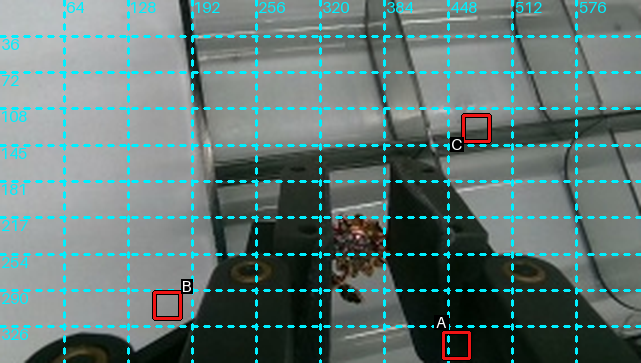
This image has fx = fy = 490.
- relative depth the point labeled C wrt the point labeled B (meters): 0.033
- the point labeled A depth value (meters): 0.081
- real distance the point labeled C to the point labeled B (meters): 0.114
